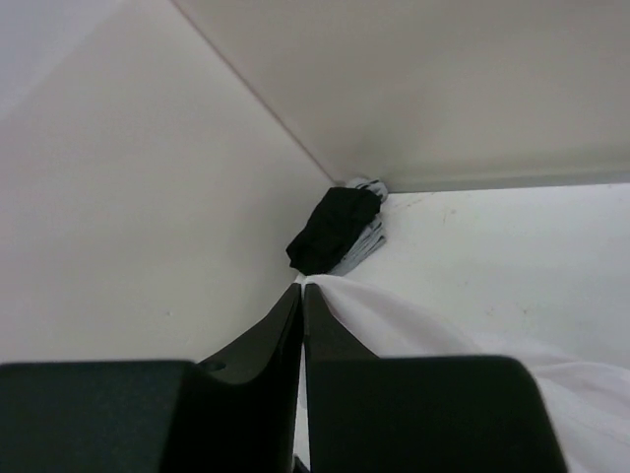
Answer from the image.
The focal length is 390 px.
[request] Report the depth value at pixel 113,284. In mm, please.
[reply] 663 millimeters
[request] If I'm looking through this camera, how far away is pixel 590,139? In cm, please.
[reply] 50.1 centimeters
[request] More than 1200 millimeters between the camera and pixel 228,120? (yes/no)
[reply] no
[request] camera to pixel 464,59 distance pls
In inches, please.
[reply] 19.4 inches
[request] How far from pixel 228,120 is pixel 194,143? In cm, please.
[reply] 9.1 centimeters
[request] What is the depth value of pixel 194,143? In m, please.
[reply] 0.736 meters
